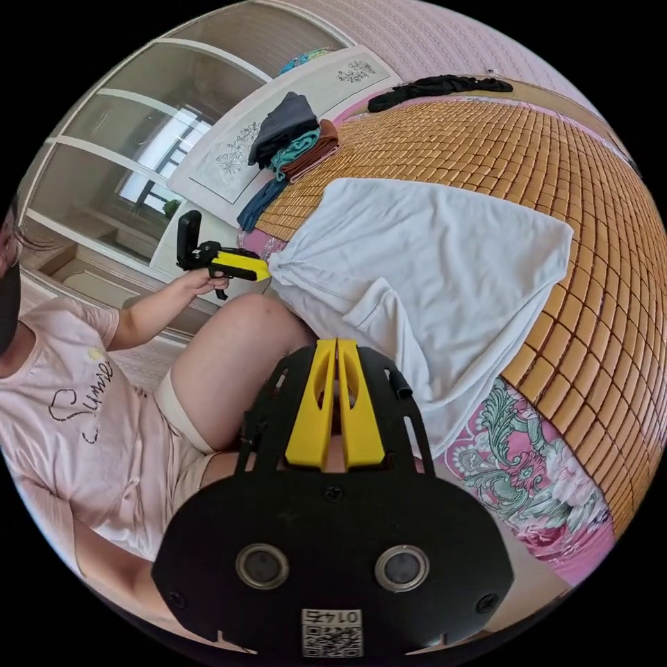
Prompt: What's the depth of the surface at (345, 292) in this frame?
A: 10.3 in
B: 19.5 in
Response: A: 10.3 in

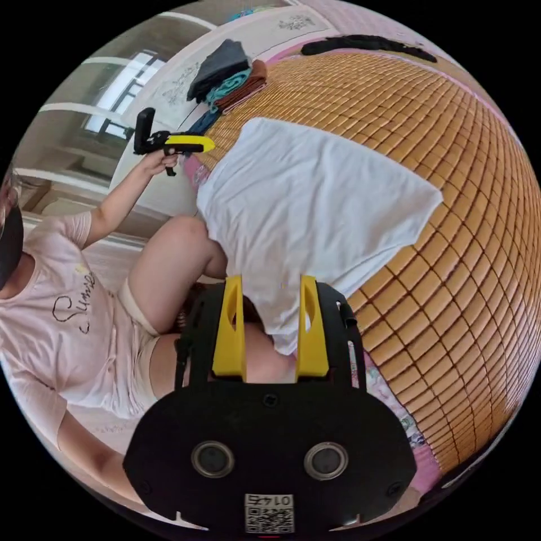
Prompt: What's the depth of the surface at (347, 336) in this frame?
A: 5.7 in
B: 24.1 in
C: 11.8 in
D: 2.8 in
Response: D: 2.8 in

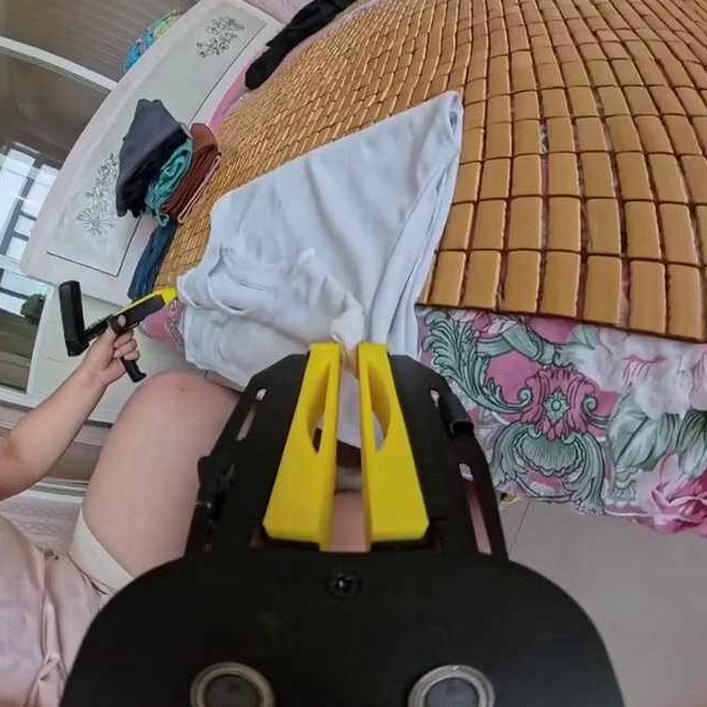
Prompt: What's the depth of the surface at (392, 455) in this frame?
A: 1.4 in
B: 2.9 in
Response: B: 2.9 in

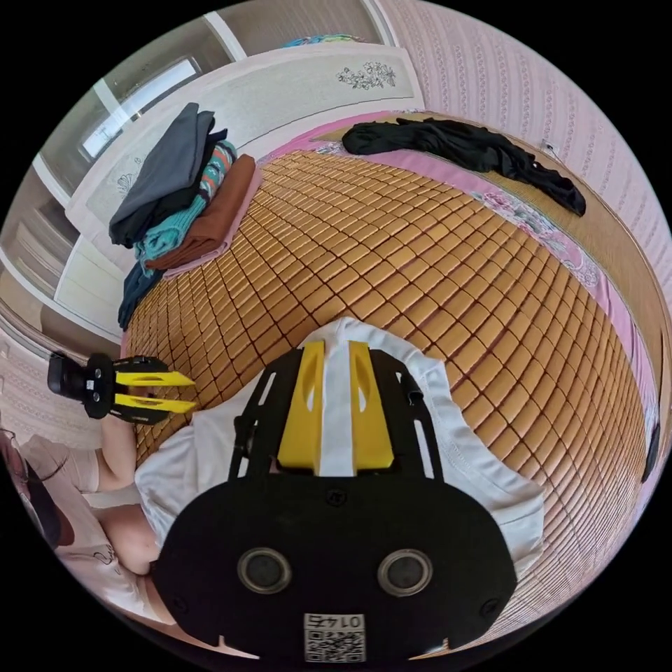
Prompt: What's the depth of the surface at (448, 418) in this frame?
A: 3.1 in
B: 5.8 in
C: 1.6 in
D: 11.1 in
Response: B: 5.8 in

